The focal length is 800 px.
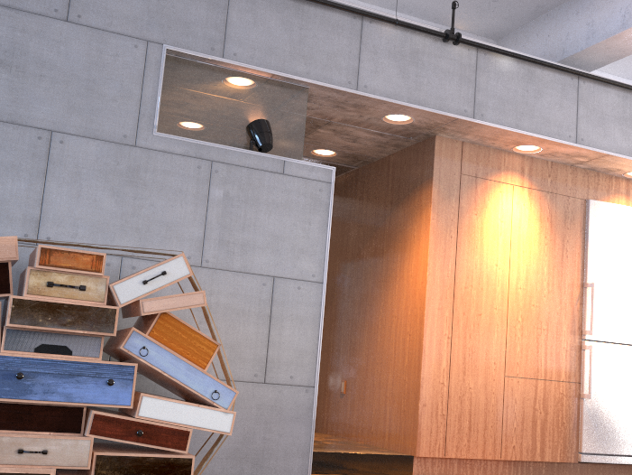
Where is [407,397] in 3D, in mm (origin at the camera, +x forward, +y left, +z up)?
(6337, -725, -1274)

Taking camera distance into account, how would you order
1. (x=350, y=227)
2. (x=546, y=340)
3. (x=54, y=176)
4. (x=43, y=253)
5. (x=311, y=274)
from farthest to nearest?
(x=350, y=227), (x=546, y=340), (x=311, y=274), (x=54, y=176), (x=43, y=253)

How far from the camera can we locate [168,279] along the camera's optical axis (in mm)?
4181

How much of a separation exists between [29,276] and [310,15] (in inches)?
110

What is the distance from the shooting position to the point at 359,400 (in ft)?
23.2

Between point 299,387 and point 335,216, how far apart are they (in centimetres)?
308

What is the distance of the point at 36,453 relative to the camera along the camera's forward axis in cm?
383

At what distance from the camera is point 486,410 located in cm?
641

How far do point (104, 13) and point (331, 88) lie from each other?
5.28 feet

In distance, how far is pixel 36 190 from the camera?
4.71 meters

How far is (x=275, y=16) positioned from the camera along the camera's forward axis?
5500 mm

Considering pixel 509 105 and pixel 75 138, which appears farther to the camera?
pixel 509 105

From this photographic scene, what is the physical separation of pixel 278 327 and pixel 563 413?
2910 mm

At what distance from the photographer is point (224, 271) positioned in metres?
5.13

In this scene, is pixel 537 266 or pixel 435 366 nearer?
pixel 435 366

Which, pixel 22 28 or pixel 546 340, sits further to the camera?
pixel 546 340

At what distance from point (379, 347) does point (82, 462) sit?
3413mm

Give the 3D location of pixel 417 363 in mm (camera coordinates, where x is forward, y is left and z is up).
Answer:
(6267, -801, -989)

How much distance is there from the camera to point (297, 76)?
5.52 m

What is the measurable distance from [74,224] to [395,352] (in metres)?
2.97

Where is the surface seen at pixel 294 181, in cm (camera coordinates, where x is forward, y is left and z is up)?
(541, 15, 38)

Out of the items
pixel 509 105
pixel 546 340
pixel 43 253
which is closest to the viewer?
pixel 43 253

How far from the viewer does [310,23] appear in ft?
18.4
